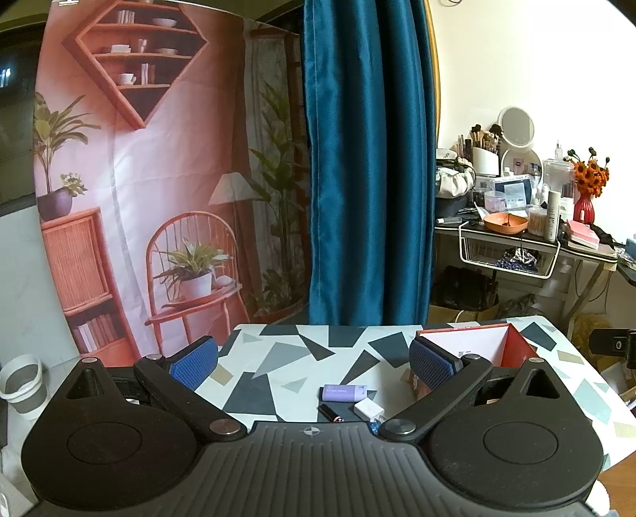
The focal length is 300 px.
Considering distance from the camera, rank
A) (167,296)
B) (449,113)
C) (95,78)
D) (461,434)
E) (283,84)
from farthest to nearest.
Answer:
(283,84)
(449,113)
(167,296)
(95,78)
(461,434)

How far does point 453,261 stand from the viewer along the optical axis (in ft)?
4.682

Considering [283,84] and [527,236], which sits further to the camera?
[283,84]

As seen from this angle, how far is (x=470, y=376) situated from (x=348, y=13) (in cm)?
80.9

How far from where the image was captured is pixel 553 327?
2.331 ft

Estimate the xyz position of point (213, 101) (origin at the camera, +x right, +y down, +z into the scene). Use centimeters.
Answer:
(-40.3, -67.2, 101.6)

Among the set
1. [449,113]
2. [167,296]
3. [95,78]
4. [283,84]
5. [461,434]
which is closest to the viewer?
[461,434]

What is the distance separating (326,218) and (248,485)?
2.382ft

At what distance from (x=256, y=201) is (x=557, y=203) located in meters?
1.200

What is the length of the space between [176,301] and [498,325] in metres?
1.072

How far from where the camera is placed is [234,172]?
1187 millimetres

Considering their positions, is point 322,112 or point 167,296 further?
point 167,296

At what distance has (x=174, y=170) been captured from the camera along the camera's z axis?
967mm

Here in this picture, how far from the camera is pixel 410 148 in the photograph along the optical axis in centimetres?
72.6

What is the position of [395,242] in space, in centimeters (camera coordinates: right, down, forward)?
(23.4, -7.3, 82.4)

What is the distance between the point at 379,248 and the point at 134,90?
3.201 feet

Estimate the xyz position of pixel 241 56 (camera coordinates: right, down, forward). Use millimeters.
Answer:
(-318, -946, 1055)

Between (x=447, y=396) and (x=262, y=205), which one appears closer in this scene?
(x=447, y=396)

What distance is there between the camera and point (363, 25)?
0.538 m

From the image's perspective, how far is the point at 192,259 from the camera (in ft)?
3.617

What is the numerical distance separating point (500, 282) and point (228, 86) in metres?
1.590

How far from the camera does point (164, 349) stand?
1046 millimetres

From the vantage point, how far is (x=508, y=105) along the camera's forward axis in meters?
1.000
